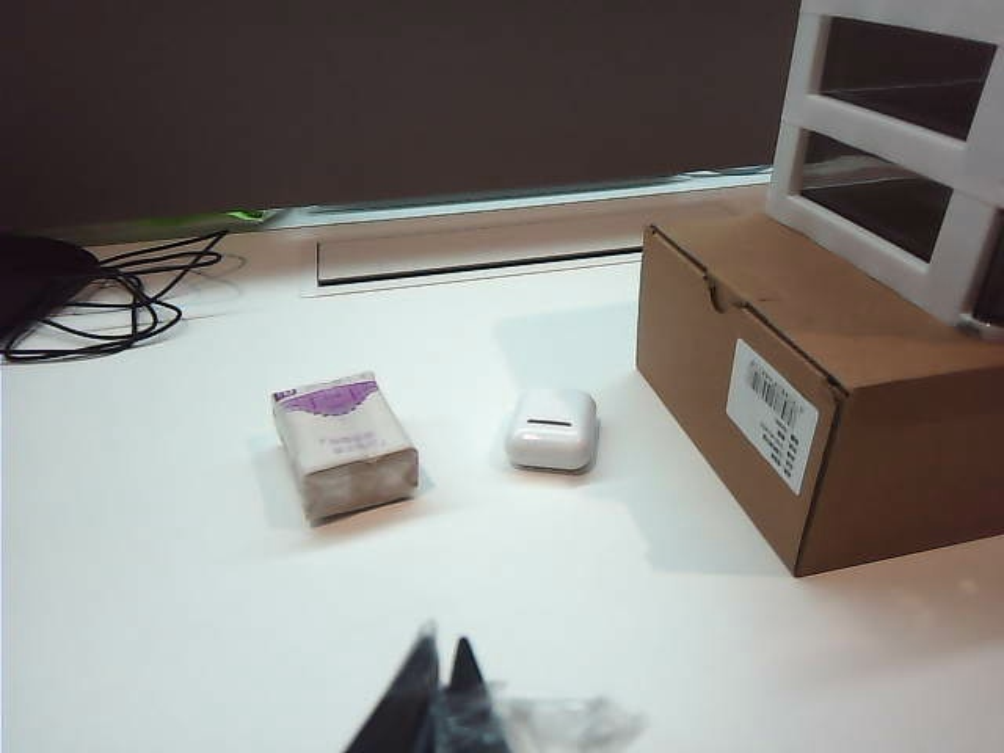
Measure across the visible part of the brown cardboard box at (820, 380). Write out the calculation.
Actual size ≈ 15.2 cm
Endpoints: (820, 247), (820, 571)
Apparent size = 571 - 247 = 324 px
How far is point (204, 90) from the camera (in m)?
0.561
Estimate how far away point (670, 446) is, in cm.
36.8
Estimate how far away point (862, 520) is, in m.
0.282
